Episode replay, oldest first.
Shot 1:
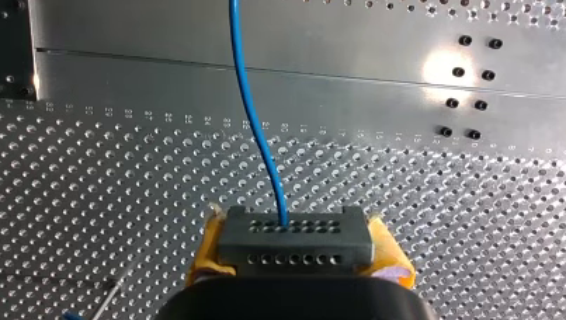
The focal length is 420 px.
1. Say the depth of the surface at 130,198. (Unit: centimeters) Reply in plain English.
From where the picture was taken, the surface at 130,198 is about 46.2 cm away.
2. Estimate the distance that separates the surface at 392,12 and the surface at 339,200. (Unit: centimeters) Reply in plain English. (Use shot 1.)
Measured in 3D, the distance from the surface at 392,12 to the surface at 339,200 is 19.8 cm.
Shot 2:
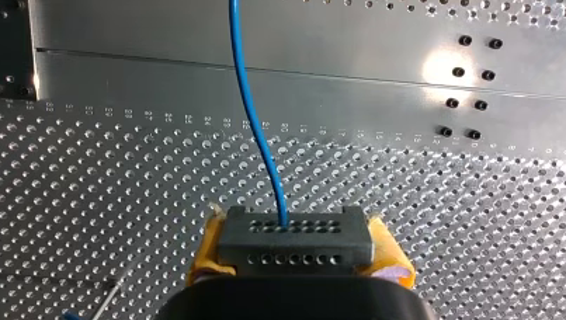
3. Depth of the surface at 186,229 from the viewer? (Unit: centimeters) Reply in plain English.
Looking through the camera, the surface at 186,229 is about 47.6 cm away.
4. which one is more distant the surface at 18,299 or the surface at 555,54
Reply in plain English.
Measured from the camera, the farther of the surface at 18,299 and the surface at 555,54 is the surface at 18,299.
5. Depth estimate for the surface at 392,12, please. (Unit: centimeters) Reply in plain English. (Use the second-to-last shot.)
Seen from the camera, the surface at 392,12 lies at a depth of 40.8 cm.
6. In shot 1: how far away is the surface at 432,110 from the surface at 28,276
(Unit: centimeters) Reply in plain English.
Measured point to point, the surface at 28,276 and the surface at 432,110 are 49.0 cm apart.
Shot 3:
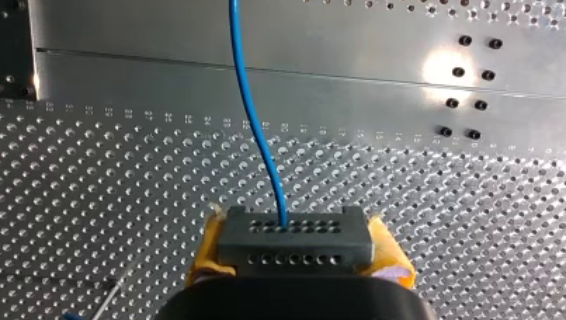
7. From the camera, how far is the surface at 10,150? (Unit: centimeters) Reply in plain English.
In this image, the depth of the surface at 10,150 is roughly 44.9 cm.
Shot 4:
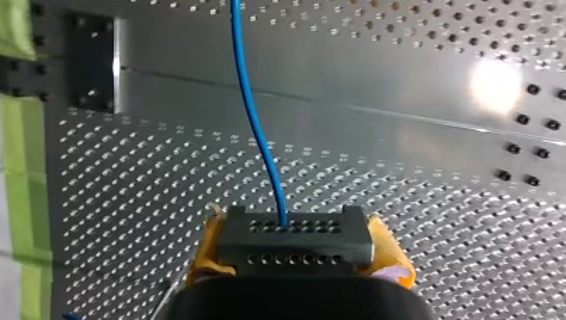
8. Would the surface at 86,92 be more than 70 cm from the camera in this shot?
No
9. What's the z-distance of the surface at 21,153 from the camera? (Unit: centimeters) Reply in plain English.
From the lens, the surface at 21,153 is about 49.0 cm away.
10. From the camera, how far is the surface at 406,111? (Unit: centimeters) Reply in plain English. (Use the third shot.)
Measured from the camera, the surface at 406,111 is 43.4 cm away.
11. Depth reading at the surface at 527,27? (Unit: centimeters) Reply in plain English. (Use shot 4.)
The camera depth at the surface at 527,27 is 39.9 cm.
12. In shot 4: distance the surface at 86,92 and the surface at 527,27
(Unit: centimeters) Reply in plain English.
The distance from the surface at 86,92 to the surface at 527,27 is 44.4 cm.
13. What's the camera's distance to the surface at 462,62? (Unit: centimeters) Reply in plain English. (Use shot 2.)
The distance from the camera to the surface at 462,62 is 42.1 cm.
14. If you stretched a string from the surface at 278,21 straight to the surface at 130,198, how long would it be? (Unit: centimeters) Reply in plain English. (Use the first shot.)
The estimated distance from the surface at 130,198 to the surface at 278,21 is 24.4 cm.
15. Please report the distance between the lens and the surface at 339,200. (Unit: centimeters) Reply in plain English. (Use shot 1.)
Relative to the camera, the surface at 339,200 sits at a depth of 46.3 cm.
